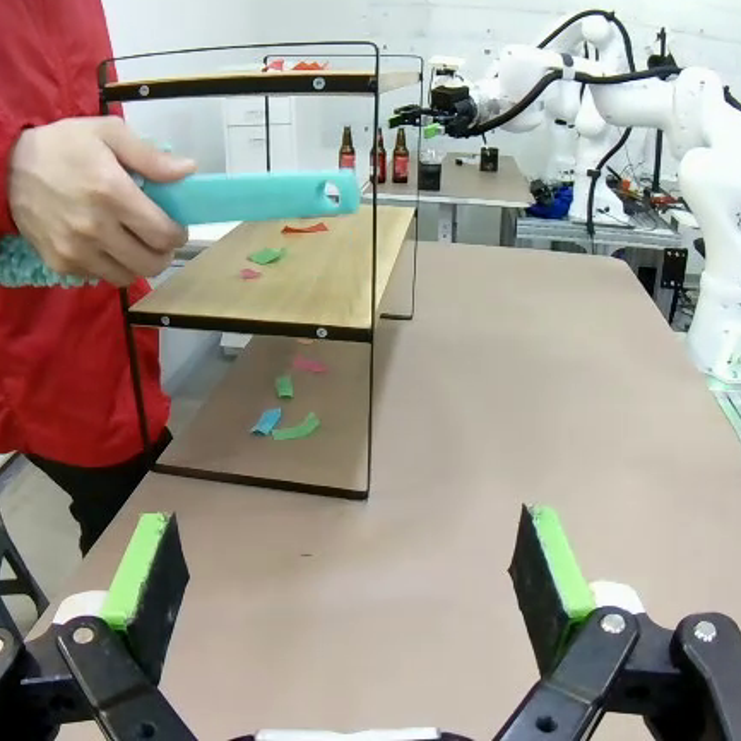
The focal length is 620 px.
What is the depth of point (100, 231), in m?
0.335
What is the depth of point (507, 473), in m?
0.549
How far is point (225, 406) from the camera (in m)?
0.668
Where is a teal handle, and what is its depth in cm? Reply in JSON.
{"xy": [290, 194], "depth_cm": 35.0}
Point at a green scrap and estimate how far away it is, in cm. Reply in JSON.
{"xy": [308, 425], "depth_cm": 62.9}
